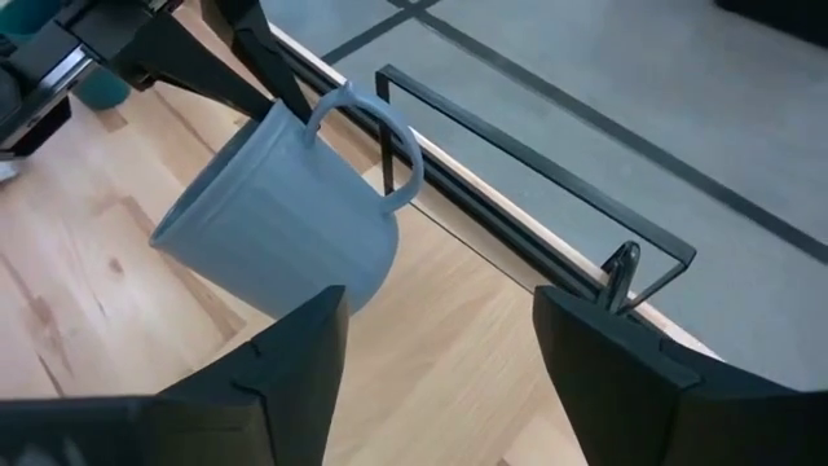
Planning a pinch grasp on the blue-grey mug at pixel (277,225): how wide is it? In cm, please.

10.0 centimetres.

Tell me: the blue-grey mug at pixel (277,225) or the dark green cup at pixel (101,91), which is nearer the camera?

The blue-grey mug.

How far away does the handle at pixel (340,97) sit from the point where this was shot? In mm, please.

169 millimetres.

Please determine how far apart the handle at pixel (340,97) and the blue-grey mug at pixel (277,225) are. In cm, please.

5.7 centimetres.

